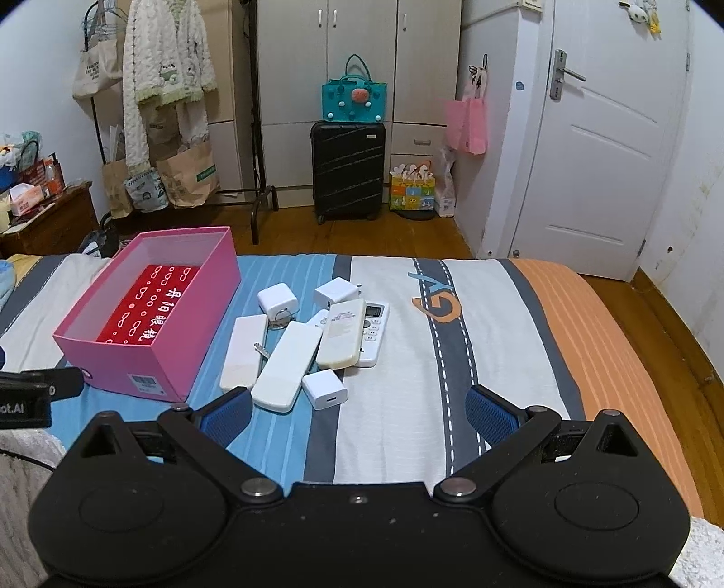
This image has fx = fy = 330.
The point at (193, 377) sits 40.2 centimetres from the camera.
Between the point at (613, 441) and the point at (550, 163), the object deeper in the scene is the point at (550, 163).
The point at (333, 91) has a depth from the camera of 132.2 centimetres.
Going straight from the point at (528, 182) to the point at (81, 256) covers 161.8 centimetres.
